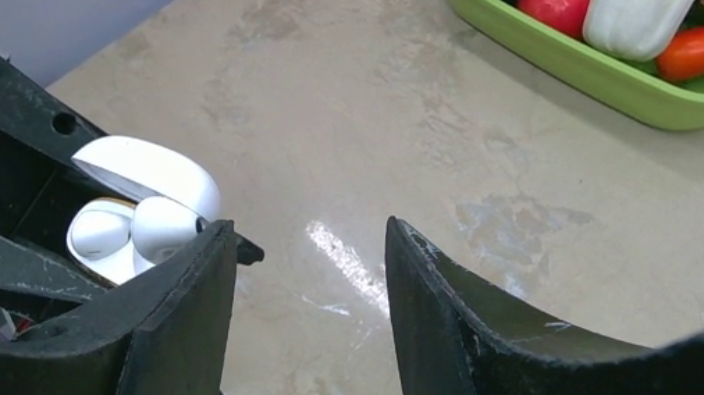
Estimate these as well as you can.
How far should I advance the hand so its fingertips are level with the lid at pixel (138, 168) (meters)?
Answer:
0.013
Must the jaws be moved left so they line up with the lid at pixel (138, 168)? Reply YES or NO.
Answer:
YES.
